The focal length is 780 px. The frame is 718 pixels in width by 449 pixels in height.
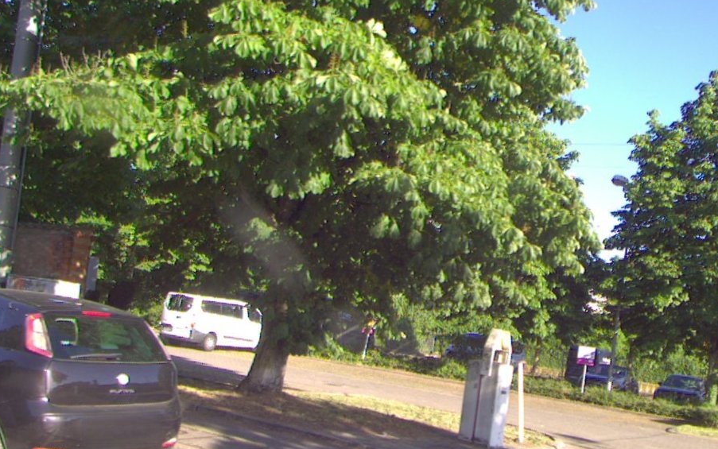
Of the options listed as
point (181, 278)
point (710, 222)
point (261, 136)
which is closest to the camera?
point (261, 136)

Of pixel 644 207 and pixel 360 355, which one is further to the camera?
pixel 360 355

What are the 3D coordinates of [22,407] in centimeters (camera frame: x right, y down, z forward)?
(-249, 132, 601)

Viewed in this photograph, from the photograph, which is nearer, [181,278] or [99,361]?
[99,361]

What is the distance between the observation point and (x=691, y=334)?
1097 inches

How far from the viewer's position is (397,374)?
29815mm

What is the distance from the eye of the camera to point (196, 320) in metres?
29.3

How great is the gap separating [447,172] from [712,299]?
17.6m

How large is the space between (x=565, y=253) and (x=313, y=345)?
12.3 ft

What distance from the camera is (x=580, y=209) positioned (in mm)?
11332

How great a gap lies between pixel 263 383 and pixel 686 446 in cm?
991

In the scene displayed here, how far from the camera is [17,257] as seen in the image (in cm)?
1273

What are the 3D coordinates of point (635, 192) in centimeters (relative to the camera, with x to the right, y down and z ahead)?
(903, -101, 2514)

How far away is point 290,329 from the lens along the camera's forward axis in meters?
10.9

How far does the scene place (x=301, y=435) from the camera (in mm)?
9184

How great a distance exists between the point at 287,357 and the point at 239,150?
3111 millimetres

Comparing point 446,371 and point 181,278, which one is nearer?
point 446,371

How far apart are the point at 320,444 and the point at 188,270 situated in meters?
30.0

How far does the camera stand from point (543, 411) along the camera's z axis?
22.0 meters

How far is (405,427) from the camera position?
10.7 m

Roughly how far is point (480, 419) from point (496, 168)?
3338 mm

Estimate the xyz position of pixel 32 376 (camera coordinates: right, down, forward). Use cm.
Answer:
(-242, 110, 603)

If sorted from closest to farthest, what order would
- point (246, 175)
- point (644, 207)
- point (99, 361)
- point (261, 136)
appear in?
1. point (99, 361)
2. point (261, 136)
3. point (246, 175)
4. point (644, 207)
